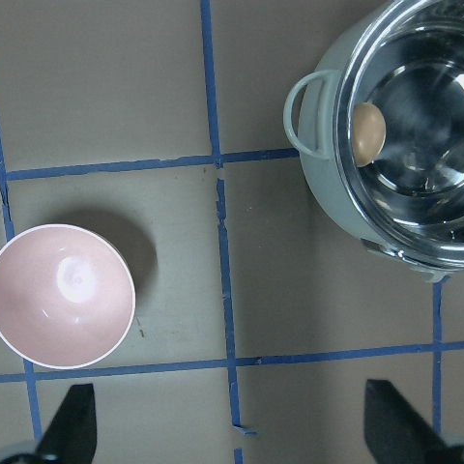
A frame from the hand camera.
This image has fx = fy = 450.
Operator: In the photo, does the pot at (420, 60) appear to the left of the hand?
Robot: No
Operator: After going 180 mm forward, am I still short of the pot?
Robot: Yes
